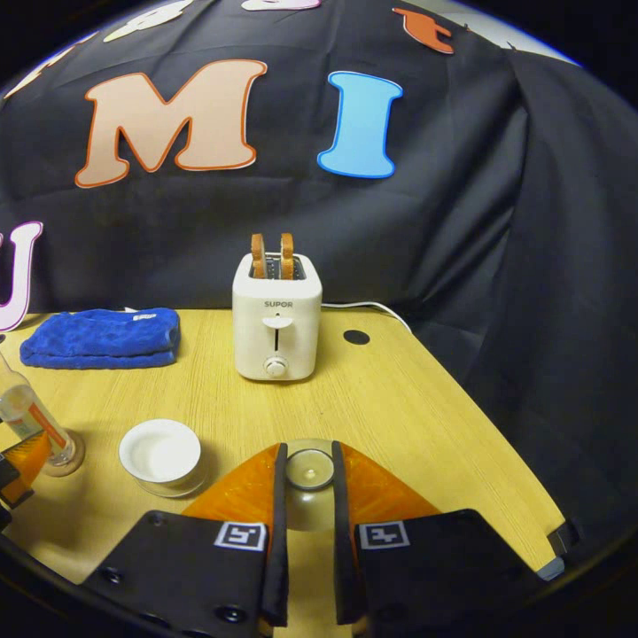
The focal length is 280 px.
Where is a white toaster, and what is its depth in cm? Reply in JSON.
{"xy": [276, 304], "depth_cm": 36.3}
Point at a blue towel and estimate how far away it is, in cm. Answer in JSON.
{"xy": [86, 339], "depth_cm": 41.7}
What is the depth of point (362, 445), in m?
0.328
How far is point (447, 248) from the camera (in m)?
0.587
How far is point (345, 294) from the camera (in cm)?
65.5
